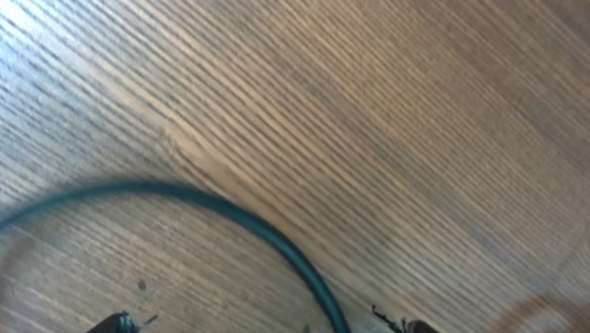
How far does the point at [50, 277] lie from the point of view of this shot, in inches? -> About 5.7 in.
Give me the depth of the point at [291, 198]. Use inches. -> About 6.5 in.
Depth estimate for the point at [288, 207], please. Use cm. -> About 16.5 cm.
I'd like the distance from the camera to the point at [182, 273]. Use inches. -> About 6.1 in.
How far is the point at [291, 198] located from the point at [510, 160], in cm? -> About 9.2 cm.
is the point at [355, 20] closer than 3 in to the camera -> No.
